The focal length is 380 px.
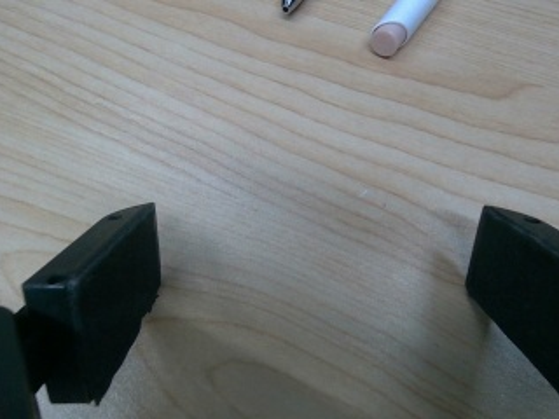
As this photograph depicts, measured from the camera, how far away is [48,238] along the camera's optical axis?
0.349ft

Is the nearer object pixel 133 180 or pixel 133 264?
pixel 133 264

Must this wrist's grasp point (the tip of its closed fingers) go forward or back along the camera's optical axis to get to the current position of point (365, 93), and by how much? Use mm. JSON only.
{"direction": "forward", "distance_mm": 19}

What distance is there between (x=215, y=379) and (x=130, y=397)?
0.066 ft

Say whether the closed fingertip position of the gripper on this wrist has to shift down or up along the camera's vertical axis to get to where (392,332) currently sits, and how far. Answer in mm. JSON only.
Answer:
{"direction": "down", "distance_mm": 24}

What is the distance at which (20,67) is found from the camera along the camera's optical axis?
0.452 feet

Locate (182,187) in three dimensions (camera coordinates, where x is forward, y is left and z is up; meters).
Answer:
(0.114, 0.029, 0.007)

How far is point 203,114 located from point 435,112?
0.078 meters

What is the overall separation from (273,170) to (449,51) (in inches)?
3.32

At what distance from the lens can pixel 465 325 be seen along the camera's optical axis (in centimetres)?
9.6

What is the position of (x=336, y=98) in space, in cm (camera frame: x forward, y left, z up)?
(13.1, -1.9, 3.8)

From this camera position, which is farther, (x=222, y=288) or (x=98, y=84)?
(x=98, y=84)

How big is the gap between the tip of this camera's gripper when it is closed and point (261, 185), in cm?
1.9

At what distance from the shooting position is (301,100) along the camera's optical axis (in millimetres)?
130

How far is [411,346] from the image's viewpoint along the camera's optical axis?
94 millimetres

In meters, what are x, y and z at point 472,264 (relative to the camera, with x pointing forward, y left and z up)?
(0.095, -0.048, -0.014)

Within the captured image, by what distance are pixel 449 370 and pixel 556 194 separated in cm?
6.4

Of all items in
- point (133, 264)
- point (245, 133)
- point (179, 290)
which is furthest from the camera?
point (245, 133)

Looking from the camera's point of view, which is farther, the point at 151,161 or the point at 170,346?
the point at 151,161

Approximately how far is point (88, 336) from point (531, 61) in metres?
0.164

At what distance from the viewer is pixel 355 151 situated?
120mm

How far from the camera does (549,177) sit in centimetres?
11.7

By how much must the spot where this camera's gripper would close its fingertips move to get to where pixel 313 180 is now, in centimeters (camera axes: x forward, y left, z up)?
(0.3, -0.3, 1.5)

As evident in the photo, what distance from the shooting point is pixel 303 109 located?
128 millimetres

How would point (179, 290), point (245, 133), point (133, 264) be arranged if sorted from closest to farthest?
1. point (133, 264)
2. point (179, 290)
3. point (245, 133)

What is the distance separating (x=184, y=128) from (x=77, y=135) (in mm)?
35

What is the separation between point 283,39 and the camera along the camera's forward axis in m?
0.145
